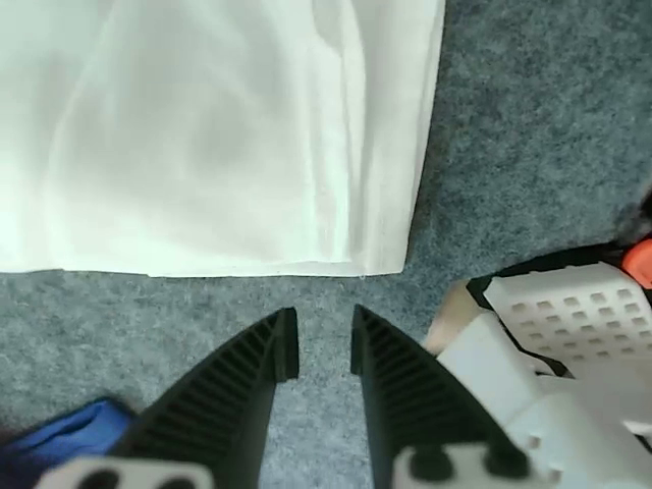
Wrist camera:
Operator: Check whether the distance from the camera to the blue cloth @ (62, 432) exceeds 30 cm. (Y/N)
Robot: N
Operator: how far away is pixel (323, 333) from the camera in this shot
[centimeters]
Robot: About 20.4 cm.
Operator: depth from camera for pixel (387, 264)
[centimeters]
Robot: It's about 18.9 cm away.
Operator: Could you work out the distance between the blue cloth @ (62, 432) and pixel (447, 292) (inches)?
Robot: It's about 7.4 in.
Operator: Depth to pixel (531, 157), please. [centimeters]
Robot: Maybe 17.6 cm.
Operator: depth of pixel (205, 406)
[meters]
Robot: Pixel (205, 406) sits about 0.092 m away.
